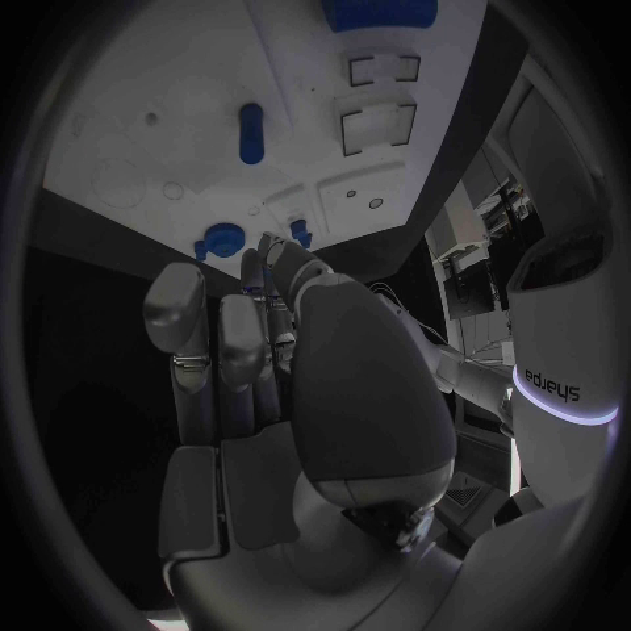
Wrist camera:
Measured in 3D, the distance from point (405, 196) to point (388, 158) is 92mm.
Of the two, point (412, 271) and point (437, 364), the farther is point (412, 271).
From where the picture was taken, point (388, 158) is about 164mm away.
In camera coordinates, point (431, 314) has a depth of 1210mm.
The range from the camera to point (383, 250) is 430mm.
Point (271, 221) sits 238mm from the camera.
